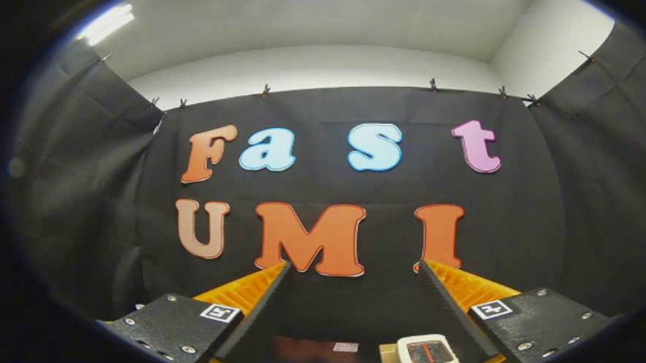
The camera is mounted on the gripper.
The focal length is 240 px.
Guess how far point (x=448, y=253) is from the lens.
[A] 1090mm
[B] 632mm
B
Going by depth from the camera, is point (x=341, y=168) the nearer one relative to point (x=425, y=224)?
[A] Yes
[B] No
B
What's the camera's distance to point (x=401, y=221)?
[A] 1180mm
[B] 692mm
B
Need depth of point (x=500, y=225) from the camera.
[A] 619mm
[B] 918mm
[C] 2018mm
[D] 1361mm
A
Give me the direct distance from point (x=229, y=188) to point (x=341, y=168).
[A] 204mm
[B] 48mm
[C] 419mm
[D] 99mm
C
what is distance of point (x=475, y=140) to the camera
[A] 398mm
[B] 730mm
B
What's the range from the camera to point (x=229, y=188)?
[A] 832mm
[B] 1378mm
A
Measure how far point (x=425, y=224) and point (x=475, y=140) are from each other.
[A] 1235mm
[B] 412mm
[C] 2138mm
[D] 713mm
B
